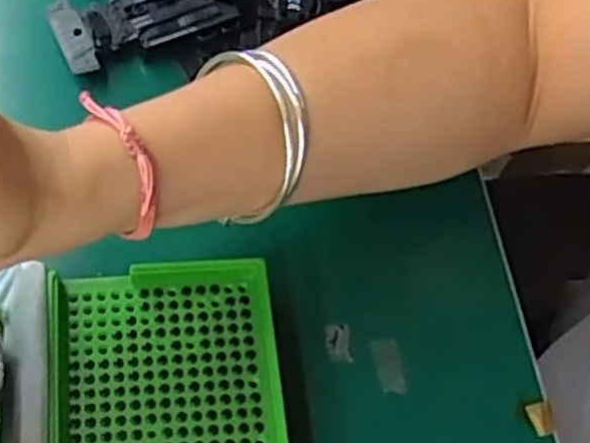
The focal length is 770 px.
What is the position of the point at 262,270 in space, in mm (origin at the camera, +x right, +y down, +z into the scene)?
(-14, 20, 323)

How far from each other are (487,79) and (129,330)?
0.169 meters

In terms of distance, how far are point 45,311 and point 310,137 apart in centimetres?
12.2

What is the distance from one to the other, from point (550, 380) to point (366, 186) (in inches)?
4.34

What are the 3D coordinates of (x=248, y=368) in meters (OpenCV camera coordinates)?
(-0.019, 0.060, 0.313)

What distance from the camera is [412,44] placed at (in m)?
0.301

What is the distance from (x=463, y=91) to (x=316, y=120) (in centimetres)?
6.0

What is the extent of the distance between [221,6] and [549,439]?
251 millimetres

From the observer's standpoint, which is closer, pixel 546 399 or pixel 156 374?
pixel 156 374

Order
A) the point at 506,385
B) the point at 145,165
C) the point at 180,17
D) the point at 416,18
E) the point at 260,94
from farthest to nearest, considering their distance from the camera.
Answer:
the point at 180,17, the point at 506,385, the point at 416,18, the point at 260,94, the point at 145,165

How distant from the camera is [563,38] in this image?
0.991ft

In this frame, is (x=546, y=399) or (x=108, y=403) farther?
(x=546, y=399)

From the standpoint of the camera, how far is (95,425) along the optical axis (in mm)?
291

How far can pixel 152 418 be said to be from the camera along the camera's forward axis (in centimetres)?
29.6

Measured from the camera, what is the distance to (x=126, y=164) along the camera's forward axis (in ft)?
0.781

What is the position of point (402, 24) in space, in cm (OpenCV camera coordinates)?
(3.8, -7.3, 30.6)

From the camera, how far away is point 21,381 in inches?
10.93

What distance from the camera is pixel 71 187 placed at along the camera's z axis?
0.224m

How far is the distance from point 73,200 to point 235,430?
125mm

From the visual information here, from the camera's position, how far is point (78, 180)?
0.742 ft

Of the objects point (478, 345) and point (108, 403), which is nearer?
point (108, 403)

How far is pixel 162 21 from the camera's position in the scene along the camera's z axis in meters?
0.391

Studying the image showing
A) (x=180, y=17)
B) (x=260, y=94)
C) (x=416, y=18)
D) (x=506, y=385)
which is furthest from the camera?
(x=180, y=17)
